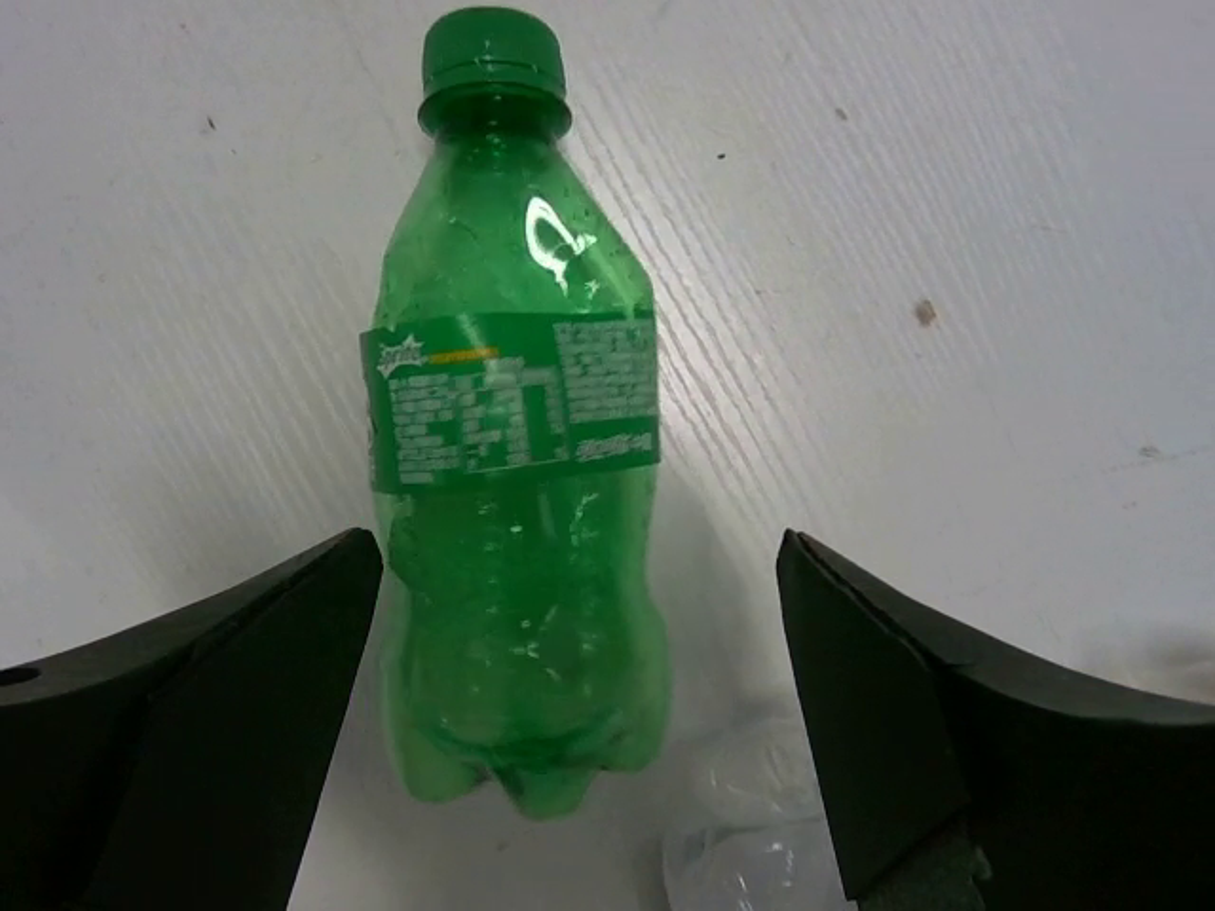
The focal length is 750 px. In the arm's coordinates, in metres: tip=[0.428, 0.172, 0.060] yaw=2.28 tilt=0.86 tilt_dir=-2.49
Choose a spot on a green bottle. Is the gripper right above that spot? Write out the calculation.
Green bottle: pixel (513, 350)
Spot straight below the gripper: (576, 549)
Gap right in the image ≈ -0.012 m
Gap up in the image ≈ 0.038 m
Image right, in the arm's axes = (cos(yaw), sin(yaw)) = (cos(2.28), sin(2.28)) = (-0.651, 0.759)
Image up, in the arm's axes = (-sin(yaw), cos(yaw)) = (-0.759, -0.651)
Move = gap right * image right + gap up * image up = -0.012 * (-0.651, 0.759) + 0.038 * (-0.759, -0.651) = (-0.021, -0.034) m
Target = tip + move = (0.428, 0.172) + (-0.021, -0.034) = (0.407, 0.138) m
Length of the move = sqrt((-0.021)^2 + (-0.034)^2) = 0.040 m
Lined up (within 0.02 m)? 0.040 >= 0.02, so no
